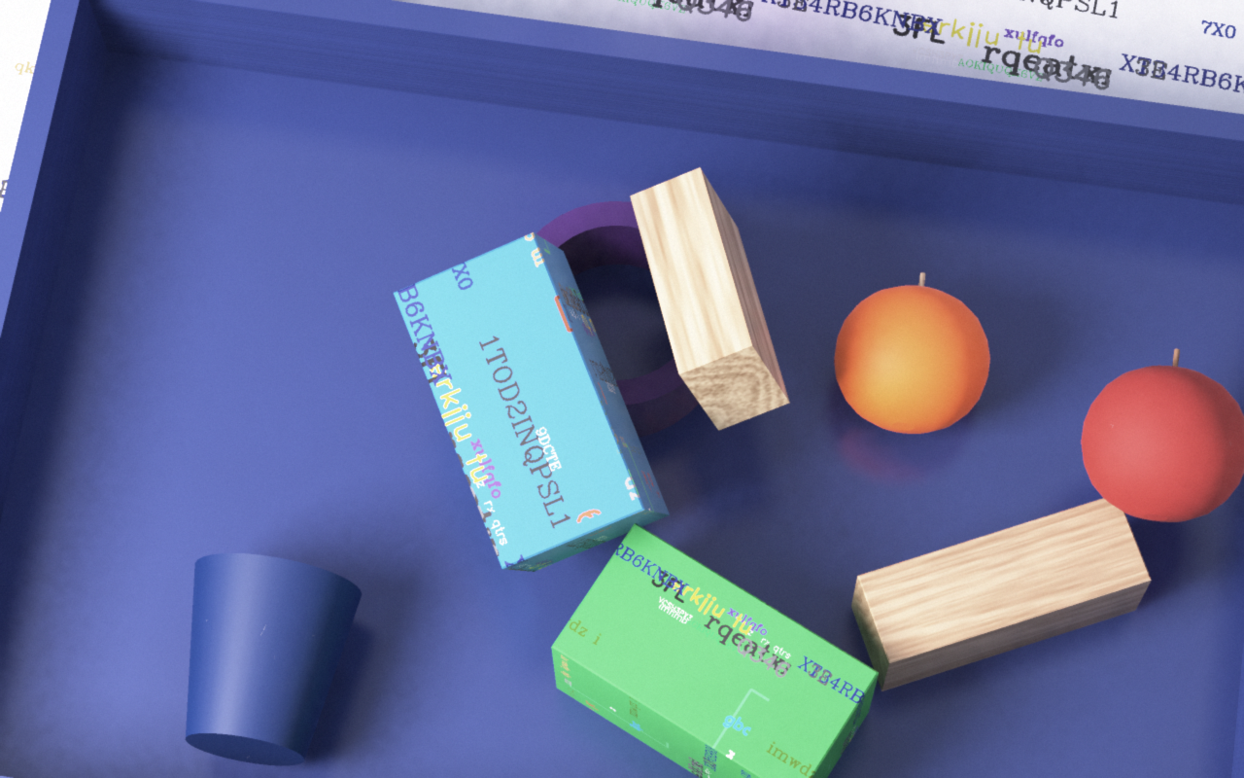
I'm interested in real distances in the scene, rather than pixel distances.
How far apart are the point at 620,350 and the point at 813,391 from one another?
9.3 centimetres

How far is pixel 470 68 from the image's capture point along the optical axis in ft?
4.888

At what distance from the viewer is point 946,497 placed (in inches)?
57.28

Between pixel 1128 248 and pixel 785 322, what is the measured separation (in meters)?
0.168

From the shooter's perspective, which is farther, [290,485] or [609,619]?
[290,485]

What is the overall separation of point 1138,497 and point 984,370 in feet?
0.344

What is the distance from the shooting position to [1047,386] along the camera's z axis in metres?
1.473

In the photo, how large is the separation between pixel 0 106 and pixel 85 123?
5.0 centimetres

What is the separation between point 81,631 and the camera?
4.719ft

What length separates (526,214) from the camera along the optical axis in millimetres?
1505

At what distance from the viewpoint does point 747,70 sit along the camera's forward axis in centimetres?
145.0

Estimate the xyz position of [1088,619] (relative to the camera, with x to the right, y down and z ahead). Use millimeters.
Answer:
(211, 104, 1422)

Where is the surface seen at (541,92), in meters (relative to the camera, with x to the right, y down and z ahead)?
(-0.038, -0.142, 1.503)

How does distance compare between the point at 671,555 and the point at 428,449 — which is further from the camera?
the point at 428,449

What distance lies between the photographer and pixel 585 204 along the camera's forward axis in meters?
1.506

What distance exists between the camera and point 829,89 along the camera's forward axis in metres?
1.452
